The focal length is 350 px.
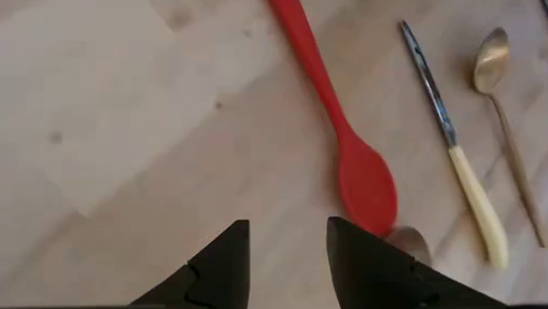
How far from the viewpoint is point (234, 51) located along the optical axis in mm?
208

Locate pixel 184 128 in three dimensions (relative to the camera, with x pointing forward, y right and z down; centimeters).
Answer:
(18.9, -4.9, -1.4)

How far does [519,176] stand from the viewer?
0.329m

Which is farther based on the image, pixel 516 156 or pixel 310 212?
pixel 516 156

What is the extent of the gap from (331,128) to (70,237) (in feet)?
0.540

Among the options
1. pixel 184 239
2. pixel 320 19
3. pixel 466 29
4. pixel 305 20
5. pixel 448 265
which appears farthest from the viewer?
pixel 466 29

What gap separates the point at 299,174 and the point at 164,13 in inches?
4.80

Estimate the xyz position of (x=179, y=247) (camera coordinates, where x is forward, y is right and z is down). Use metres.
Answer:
(0.181, -0.050, 0.049)

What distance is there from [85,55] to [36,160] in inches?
2.23

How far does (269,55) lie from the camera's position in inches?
8.62

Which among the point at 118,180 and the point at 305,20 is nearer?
the point at 118,180

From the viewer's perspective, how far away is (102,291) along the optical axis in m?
0.161

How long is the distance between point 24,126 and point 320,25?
0.607 ft

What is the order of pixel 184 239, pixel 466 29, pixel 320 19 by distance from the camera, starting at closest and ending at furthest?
pixel 184 239, pixel 320 19, pixel 466 29

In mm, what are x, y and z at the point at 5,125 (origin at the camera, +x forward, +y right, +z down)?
(150, -121, -13)

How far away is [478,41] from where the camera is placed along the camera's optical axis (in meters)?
0.322

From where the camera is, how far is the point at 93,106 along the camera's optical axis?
0.168 m

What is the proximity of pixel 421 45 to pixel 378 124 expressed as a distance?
82 mm

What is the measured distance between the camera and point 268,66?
0.218 metres

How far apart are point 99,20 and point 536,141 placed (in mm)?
390

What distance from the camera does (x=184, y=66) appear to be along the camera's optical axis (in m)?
0.192

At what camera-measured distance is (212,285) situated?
0.063 metres

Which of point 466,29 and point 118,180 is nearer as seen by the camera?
point 118,180
